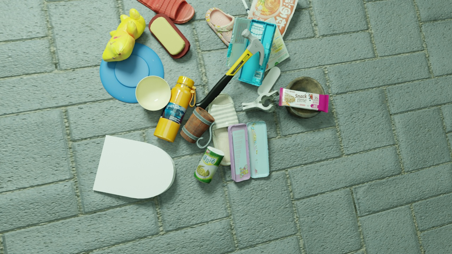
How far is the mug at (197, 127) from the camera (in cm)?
114.4
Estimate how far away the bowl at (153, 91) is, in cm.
113.2
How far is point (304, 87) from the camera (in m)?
1.221
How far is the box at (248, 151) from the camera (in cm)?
118.8
